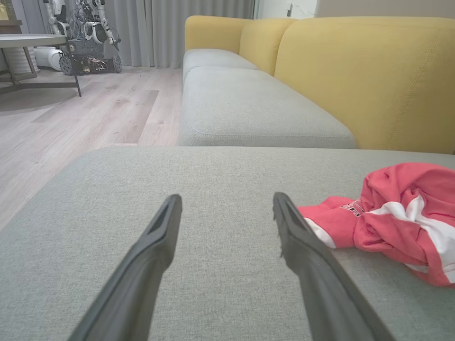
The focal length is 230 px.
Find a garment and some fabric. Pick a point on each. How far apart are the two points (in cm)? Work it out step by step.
Garment: at (428, 218), depth ≈ 23.5 cm
Fabric: at (397, 72), depth ≈ 64.5 cm
Gap in the image plane ≈ 44.8 cm
Depth gap = 64.5 − 23.5 = 41.0 cm
Total distance = √(gap in the image plane² + depth gap²) = √(44.8² + 41.0²) = 60.7 cm
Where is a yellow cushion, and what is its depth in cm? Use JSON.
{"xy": [262, 31], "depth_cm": 181.5}
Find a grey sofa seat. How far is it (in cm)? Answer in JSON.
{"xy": [22, 297], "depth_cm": 21.7}
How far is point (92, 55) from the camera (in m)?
2.803
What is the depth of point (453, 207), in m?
0.228
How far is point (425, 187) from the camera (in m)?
0.246
